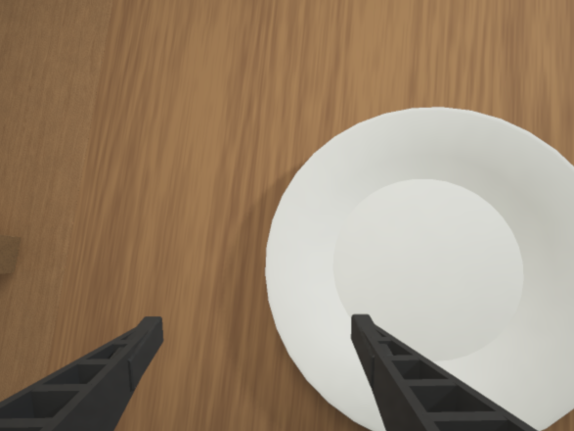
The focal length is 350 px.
How far is the surface at (546, 180) located from the plate located at (440, 261)? Answer in cm.

8.8

Less than 50cm between the lens and the plate located at (440, 261)?

yes

what is distance of the surface at (206, 264) to the camera
Answer in cm.

29.2

The surface at (547, 248) — depth? Answer in cm.

24.3

